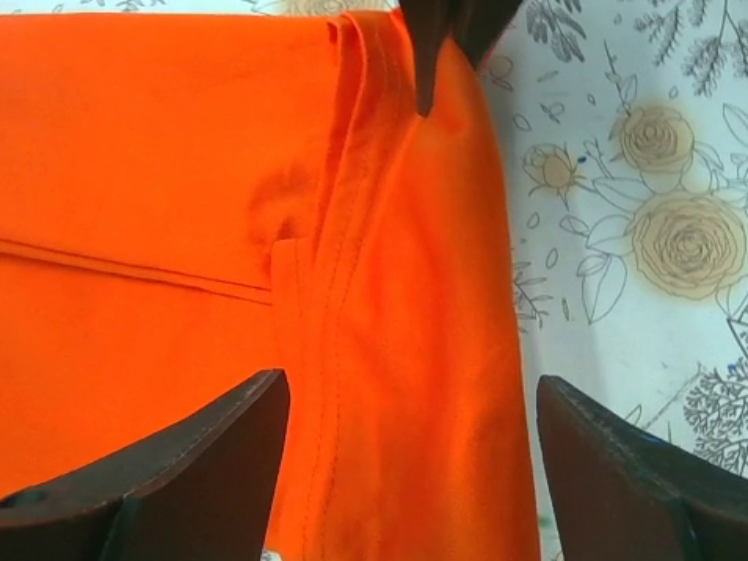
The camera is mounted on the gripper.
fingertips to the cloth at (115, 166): 16.8 centimeters
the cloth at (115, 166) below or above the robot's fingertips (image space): above
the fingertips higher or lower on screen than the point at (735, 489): higher
